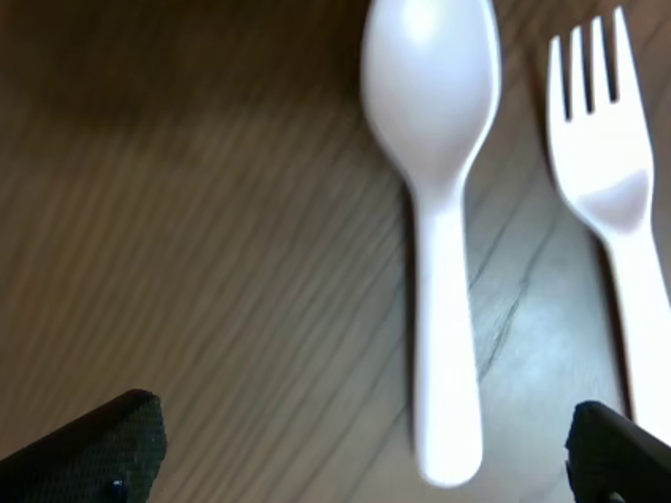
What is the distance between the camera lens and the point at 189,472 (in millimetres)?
176

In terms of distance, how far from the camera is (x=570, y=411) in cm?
16.3

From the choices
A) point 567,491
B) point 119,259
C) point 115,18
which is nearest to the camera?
point 115,18

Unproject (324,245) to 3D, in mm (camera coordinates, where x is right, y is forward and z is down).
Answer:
(-3, 145, -2)

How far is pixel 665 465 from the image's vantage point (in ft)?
0.220

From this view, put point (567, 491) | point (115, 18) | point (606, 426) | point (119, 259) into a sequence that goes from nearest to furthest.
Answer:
point (606, 426) < point (115, 18) < point (119, 259) < point (567, 491)

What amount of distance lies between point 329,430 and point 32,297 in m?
0.098

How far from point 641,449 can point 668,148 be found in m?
0.095

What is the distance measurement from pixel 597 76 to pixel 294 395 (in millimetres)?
125

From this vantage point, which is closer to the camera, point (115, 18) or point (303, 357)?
point (115, 18)

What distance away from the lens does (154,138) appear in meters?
0.137

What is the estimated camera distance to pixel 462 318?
0.496 feet

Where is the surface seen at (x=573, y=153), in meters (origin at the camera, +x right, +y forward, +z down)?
(0.061, 0.129, -0.025)

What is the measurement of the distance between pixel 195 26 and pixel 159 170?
0.038 meters

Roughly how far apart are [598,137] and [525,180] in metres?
0.021

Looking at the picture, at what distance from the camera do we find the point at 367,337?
0.155 m

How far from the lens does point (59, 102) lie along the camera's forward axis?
0.134m

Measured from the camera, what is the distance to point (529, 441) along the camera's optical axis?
0.168 meters

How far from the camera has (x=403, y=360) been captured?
0.158 m

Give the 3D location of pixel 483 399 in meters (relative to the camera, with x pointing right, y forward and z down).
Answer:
(0.047, 0.162, 0.047)

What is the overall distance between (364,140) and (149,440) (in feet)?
0.280

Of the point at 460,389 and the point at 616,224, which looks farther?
the point at 460,389
